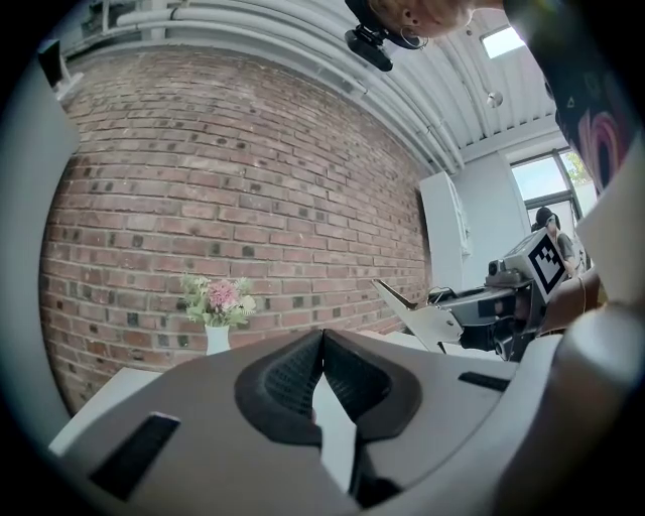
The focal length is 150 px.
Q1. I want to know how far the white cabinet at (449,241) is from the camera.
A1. ~1030 mm

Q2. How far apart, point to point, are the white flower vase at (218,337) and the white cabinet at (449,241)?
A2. ~1525 mm

